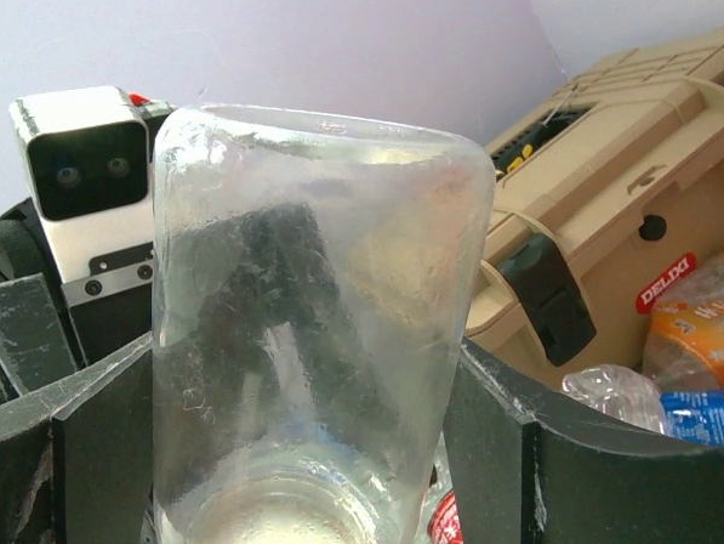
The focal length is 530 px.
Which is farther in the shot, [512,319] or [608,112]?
[608,112]

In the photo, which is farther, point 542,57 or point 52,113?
point 542,57

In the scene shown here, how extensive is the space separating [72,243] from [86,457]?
0.122 metres

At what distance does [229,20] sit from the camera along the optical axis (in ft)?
2.023

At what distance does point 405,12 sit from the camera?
27.32 inches

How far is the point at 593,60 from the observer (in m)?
0.731

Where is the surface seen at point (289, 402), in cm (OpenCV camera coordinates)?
(-1.4, 2.6, 10.2)

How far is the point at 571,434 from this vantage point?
0.247ft

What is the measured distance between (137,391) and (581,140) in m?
0.490

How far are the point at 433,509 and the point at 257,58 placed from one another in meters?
0.533

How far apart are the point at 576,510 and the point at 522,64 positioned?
0.800 meters

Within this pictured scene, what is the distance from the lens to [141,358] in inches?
4.52

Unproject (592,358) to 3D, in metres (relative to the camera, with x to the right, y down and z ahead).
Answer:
(0.204, 0.077, 0.478)

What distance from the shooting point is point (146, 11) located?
1.919 feet

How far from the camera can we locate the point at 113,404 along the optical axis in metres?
0.099

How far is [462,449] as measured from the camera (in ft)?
0.389

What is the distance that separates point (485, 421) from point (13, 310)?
0.491 feet

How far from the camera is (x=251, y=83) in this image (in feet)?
2.095

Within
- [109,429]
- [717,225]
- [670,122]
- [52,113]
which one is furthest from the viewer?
[717,225]

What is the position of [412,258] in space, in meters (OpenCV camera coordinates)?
(0.009, -0.002, 0.095)

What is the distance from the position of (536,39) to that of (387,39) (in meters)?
0.234

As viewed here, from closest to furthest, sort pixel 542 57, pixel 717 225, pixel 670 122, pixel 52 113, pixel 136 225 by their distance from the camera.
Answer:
pixel 52 113 → pixel 136 225 → pixel 670 122 → pixel 717 225 → pixel 542 57
